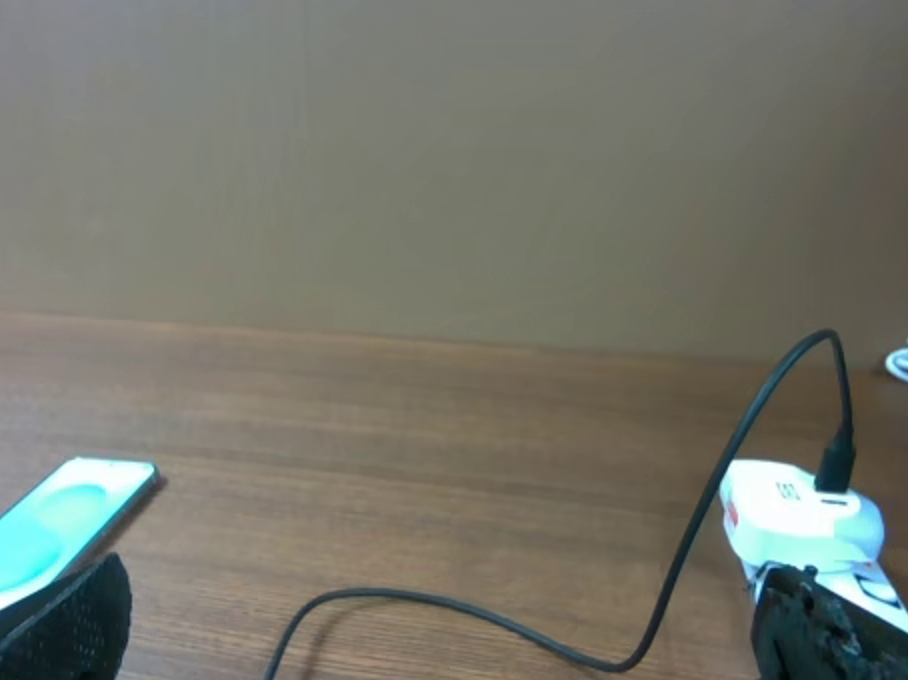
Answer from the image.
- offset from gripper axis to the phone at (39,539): 23.2 cm to the left and 17.5 cm down
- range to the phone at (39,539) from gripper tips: 36.2 cm
